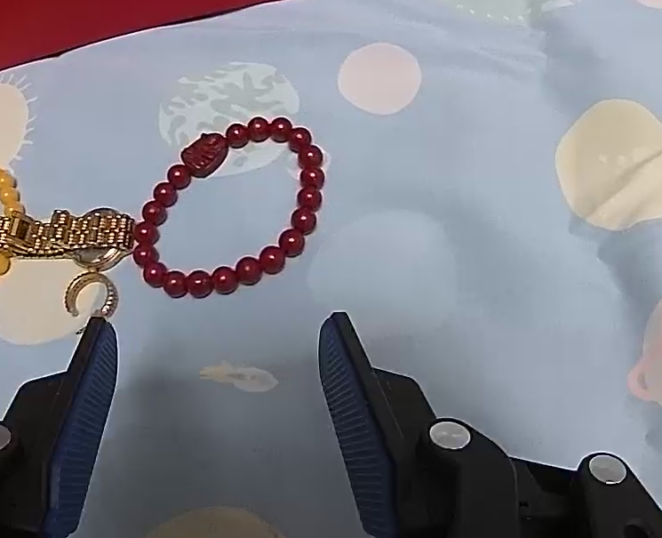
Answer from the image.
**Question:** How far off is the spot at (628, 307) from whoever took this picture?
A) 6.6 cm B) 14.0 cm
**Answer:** B

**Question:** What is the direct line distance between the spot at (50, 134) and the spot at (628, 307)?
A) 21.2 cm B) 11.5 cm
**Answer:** A

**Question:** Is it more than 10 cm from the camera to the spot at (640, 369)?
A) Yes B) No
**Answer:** A

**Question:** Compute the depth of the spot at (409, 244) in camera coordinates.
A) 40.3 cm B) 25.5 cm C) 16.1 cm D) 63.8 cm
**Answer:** C

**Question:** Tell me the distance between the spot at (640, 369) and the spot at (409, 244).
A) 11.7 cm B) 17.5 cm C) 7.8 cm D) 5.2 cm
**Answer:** C

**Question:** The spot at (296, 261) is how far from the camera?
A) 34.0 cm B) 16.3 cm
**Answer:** B

